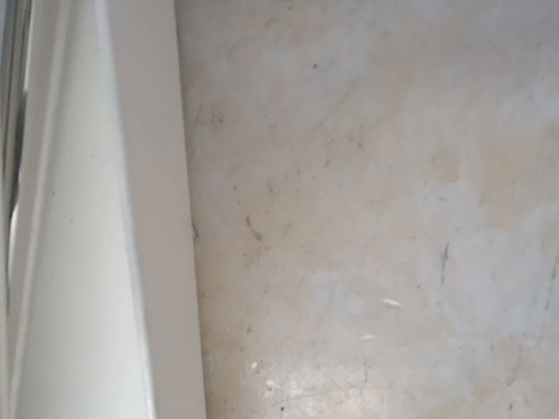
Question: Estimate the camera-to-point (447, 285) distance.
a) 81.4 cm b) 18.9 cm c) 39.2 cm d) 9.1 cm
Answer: b)

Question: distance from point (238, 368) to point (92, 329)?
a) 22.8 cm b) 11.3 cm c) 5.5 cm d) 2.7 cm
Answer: c)

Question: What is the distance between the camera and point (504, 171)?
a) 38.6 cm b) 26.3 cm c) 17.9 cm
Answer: c)

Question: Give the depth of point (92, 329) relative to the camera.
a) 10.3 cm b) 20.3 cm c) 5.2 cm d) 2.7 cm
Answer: b)

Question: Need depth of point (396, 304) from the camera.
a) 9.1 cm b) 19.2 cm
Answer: b)

